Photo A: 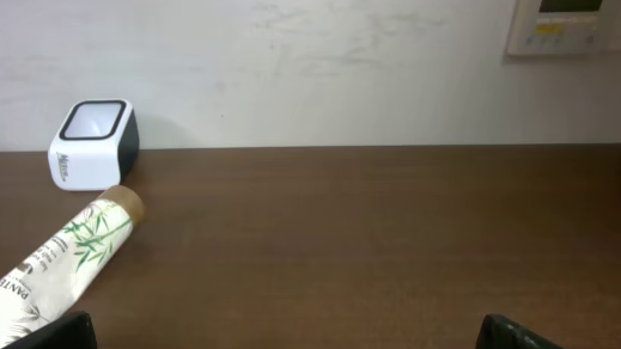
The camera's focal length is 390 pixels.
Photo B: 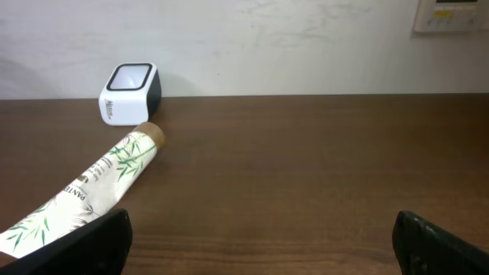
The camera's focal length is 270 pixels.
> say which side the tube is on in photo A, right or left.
left
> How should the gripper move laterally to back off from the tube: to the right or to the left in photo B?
right
